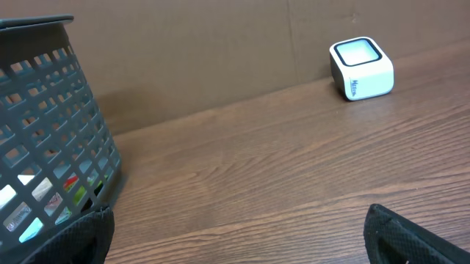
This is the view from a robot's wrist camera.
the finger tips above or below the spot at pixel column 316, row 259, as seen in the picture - above
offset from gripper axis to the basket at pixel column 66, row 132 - 21.8 cm left and 6.1 cm down
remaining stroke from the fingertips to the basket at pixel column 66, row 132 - 20.3 cm
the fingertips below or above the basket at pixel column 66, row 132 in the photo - below
